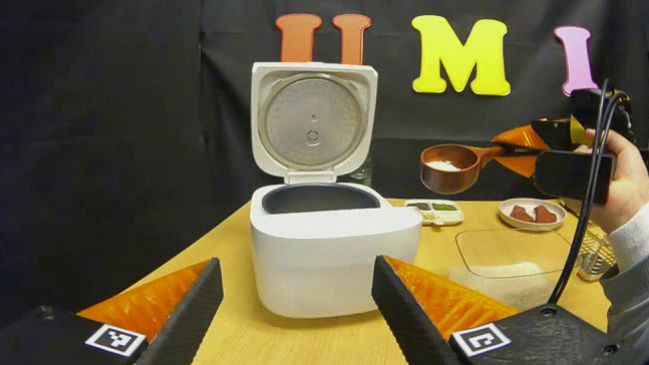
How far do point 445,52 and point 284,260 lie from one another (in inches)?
35.87

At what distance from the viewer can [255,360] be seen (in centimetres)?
35.0

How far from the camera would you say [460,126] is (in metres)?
0.98

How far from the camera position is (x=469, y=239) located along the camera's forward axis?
2.272 feet

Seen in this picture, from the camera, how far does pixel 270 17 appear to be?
0.94 metres

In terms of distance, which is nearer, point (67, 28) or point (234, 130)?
point (67, 28)

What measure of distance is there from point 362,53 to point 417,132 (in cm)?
34.8

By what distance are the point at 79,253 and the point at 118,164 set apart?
0.32 meters

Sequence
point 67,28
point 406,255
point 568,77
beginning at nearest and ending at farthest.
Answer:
1. point 406,255
2. point 67,28
3. point 568,77

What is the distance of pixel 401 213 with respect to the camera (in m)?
0.43

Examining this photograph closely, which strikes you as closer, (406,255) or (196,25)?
(406,255)

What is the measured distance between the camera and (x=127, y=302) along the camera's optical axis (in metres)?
0.10

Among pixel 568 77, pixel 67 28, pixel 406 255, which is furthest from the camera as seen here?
pixel 568 77

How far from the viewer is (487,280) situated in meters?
0.51

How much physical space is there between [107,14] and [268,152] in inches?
25.29

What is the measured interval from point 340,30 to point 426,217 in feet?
2.35

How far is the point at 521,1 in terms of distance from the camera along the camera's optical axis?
31.32 inches

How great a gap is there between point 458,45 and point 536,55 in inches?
11.60

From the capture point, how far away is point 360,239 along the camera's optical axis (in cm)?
37.8

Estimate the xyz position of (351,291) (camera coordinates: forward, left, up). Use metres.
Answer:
(0.414, -0.037, -0.170)

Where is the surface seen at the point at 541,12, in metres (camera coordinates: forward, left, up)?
(0.780, -0.785, 0.623)

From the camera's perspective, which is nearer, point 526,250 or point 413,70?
point 526,250

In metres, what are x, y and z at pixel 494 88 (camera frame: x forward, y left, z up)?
(0.920, -0.574, 0.329)
